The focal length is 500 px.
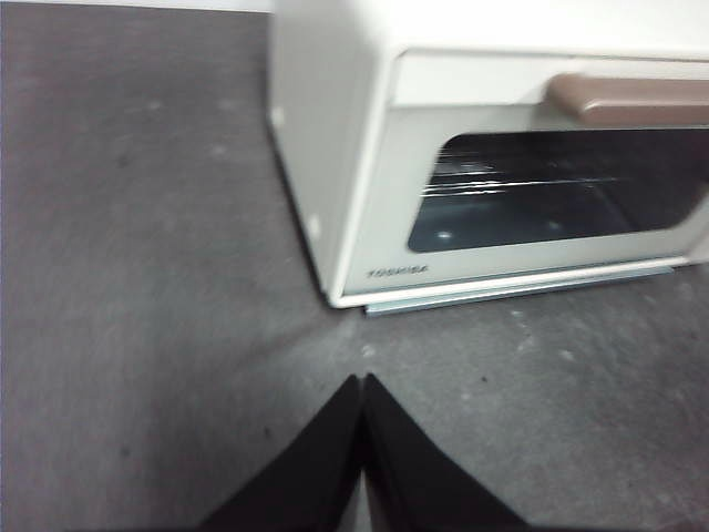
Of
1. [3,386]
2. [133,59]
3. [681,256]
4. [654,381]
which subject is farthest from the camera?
[133,59]

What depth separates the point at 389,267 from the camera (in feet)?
1.033

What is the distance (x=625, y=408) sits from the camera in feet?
1.136

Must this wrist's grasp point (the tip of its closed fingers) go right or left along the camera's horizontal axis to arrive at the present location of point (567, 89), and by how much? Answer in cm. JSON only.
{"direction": "right", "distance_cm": 8.8}

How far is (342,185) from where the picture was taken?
0.869ft

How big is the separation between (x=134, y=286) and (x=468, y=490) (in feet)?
1.040

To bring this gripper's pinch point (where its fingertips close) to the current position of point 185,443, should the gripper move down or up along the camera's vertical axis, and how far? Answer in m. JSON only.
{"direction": "down", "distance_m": 0.068}

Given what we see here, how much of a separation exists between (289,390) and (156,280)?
0.122 metres

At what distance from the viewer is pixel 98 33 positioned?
542 millimetres

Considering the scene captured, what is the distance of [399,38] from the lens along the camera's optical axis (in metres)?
0.193

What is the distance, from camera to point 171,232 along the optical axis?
1.236 feet

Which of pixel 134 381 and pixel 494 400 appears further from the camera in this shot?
pixel 494 400

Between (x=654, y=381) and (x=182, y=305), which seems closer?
(x=182, y=305)

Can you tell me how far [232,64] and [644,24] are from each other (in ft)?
1.423

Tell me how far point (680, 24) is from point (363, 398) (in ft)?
0.798

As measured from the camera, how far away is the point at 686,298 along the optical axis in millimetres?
433

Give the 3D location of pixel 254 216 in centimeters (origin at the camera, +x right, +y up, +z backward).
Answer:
(-8.8, 4.0, -40.4)

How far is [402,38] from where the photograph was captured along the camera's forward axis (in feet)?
0.634

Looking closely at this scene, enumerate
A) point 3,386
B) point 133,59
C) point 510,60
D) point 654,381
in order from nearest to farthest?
point 510,60 < point 3,386 < point 654,381 < point 133,59

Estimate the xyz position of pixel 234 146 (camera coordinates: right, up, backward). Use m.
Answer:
(-0.117, 0.109, -0.459)

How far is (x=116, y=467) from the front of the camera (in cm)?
26.4

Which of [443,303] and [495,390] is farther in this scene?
[443,303]

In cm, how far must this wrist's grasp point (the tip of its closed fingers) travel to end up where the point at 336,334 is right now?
22.2

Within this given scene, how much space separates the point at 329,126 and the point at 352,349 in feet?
0.483

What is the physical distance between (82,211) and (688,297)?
0.496 m

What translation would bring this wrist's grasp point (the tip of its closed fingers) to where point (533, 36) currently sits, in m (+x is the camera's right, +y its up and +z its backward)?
(0.069, 0.125, -0.085)

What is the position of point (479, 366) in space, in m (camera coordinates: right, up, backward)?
(0.080, -0.069, -0.347)
